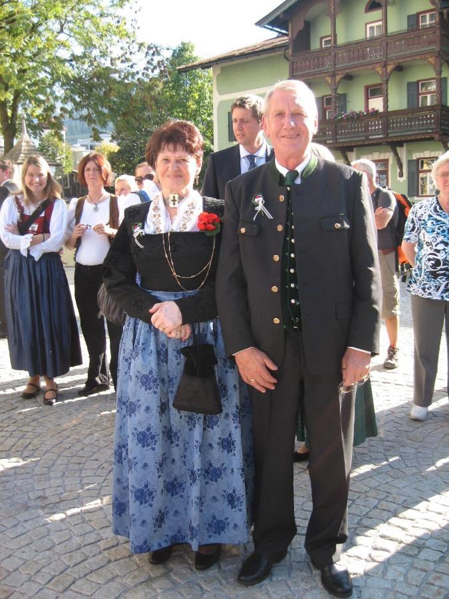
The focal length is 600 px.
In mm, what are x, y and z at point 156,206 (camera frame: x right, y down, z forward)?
(-358, -490, 3148)

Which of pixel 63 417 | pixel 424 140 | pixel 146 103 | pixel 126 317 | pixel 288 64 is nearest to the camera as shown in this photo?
pixel 126 317

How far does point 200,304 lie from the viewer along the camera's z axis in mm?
2992

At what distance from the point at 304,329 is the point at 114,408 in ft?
10.5

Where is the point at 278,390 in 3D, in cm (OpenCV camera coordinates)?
(26, 44, 286)

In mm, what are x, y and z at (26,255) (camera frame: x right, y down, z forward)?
(-1859, -409, 5594)

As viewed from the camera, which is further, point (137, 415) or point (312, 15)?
point (312, 15)

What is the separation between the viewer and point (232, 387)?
9.93ft

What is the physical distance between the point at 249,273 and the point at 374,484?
193cm

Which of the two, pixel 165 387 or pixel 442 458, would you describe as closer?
pixel 165 387

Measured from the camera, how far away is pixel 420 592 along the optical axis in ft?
9.15

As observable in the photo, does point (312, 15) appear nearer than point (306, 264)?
No

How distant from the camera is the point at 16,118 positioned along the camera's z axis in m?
21.0

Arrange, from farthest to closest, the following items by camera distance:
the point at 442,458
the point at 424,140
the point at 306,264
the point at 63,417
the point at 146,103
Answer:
1. the point at 424,140
2. the point at 146,103
3. the point at 63,417
4. the point at 442,458
5. the point at 306,264

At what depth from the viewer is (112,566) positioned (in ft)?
10.1

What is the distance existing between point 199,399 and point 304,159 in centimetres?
123

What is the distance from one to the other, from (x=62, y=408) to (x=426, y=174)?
21.6 metres

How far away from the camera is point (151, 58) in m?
19.0

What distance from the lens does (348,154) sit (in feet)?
85.3

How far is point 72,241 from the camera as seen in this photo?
576 centimetres

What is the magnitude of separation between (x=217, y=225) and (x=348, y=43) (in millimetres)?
24526

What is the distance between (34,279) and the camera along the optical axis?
563cm

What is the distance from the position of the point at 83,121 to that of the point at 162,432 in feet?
58.9
